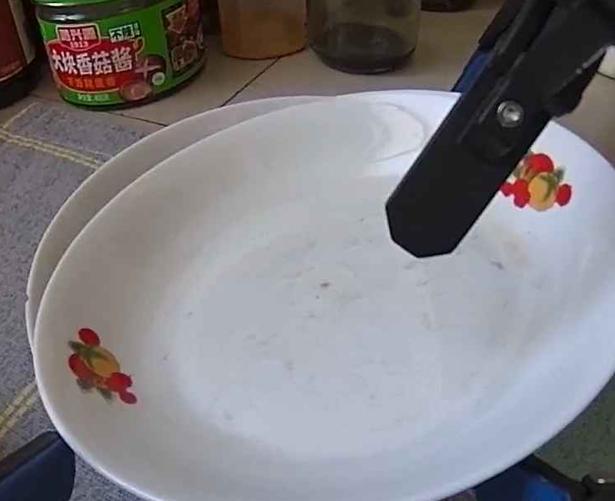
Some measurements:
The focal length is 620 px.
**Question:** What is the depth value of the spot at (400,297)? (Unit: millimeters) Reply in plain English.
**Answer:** The spot at (400,297) appears at a camera distance of 183 mm.

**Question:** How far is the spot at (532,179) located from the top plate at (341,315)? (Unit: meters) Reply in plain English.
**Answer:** distance from the spot at (532,179) to the top plate at (341,315) is roughly 0.071 m

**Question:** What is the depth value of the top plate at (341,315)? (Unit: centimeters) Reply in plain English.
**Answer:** The z-distance from the camera to the top plate at (341,315) is 18.1 cm.

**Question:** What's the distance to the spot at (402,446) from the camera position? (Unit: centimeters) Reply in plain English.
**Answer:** From the lens, the spot at (402,446) is about 14.5 cm away.

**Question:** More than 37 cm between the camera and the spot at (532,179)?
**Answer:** No.

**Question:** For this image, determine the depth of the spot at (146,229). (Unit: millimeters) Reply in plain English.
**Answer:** From where the picture was taken, the spot at (146,229) is about 197 mm away.

